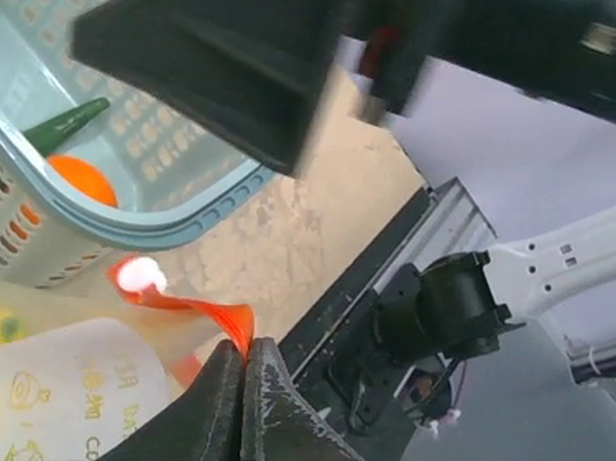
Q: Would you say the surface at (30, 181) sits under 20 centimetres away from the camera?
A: no
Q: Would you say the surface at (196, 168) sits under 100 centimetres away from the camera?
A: yes
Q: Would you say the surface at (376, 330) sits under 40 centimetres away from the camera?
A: no
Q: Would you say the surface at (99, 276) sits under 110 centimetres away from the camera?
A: yes
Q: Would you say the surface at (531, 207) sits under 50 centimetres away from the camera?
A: no
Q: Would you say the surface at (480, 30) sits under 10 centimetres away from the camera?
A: no
